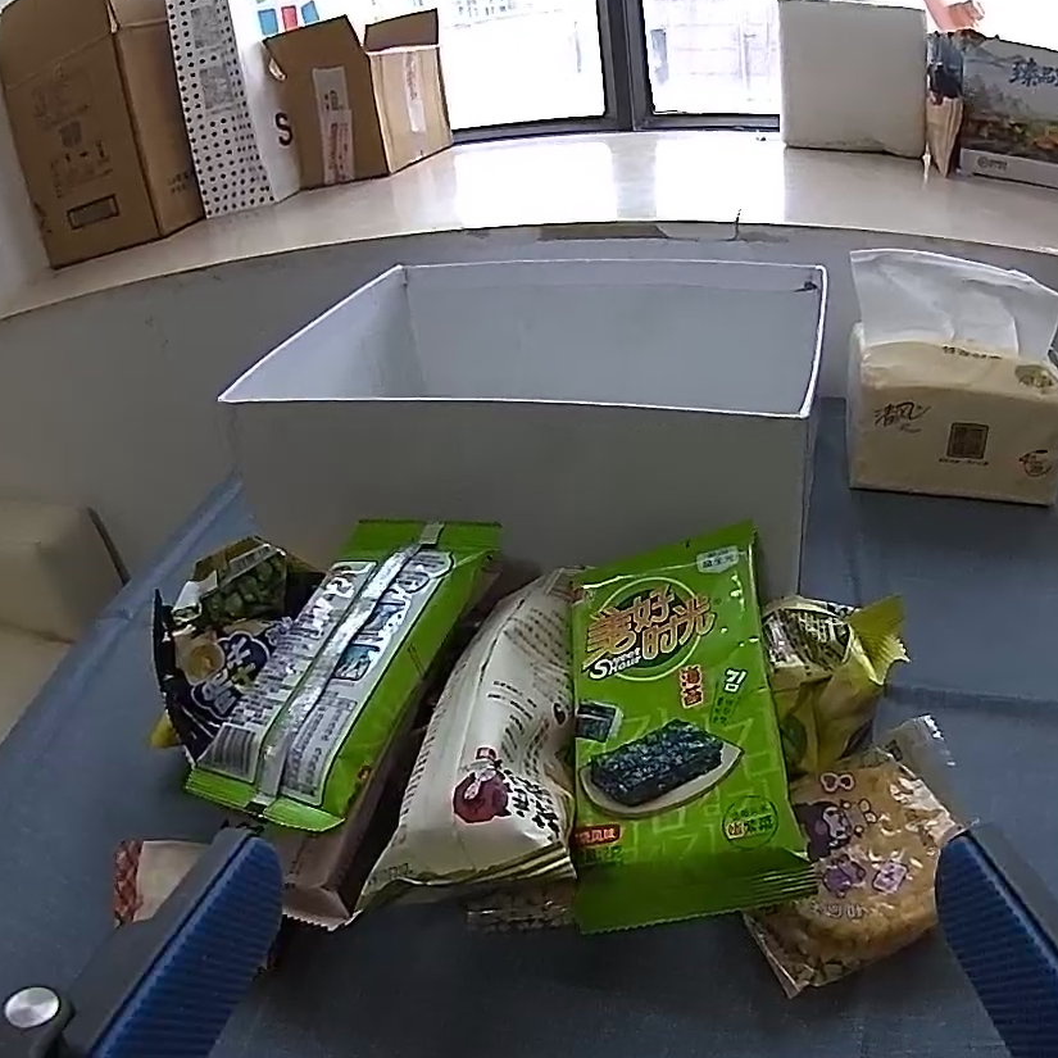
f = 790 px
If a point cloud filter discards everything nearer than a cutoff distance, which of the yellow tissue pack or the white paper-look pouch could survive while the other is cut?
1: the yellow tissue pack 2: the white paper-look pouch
1
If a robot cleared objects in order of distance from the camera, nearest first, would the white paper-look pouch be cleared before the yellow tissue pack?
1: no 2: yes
2
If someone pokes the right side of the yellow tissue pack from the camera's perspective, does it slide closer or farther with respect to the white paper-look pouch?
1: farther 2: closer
2
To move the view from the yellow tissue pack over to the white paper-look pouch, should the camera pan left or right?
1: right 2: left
2
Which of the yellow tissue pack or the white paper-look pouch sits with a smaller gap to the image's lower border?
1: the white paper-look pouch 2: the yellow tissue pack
1
